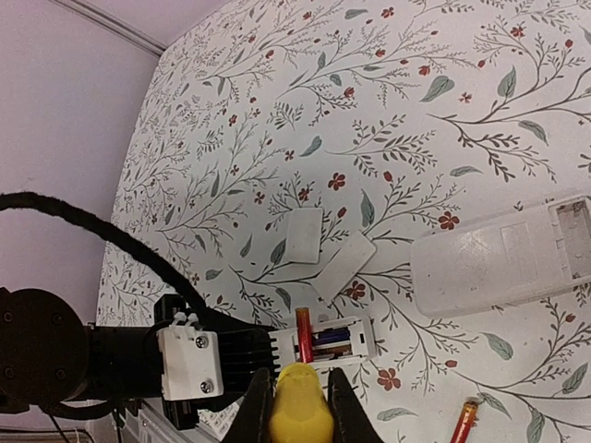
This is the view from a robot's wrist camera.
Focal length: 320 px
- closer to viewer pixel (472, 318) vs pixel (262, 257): Pixel (472, 318).
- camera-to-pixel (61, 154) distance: 55.7 cm.
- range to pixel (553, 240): 14.4 cm.
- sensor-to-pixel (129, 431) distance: 40.7 cm.
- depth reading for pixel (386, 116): 25.7 cm.
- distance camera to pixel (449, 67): 22.8 cm.
